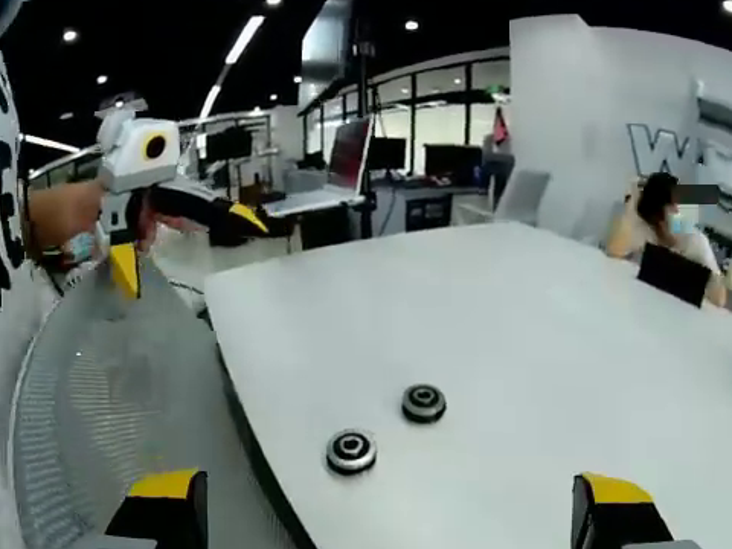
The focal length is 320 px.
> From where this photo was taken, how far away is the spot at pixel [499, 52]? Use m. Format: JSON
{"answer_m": 2.737}
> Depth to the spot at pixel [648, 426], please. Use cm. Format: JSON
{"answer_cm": 22.6}
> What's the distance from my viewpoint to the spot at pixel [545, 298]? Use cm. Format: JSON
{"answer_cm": 55.7}
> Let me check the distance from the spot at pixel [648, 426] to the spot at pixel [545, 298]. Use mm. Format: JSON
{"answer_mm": 353}
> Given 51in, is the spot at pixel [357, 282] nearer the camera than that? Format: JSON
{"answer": true}
